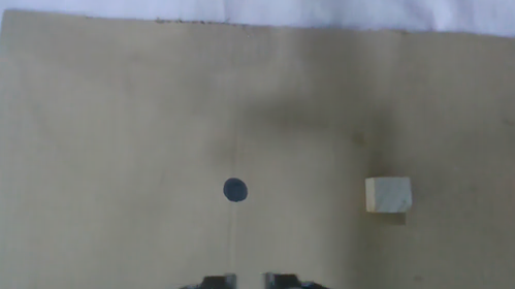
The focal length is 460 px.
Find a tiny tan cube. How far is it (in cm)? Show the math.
Pixel: (387, 194)
Opposite edges: (365, 195), (411, 195)
Span in pixels = 411 - 365 = 46 px
True span ~ 3.8 cm
Depth = focal length * true span / span in pixels = 460 * 3.8 / 46 = 38.0 cm
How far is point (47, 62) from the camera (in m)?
0.44
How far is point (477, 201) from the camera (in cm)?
42.5
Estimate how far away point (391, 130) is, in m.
0.43
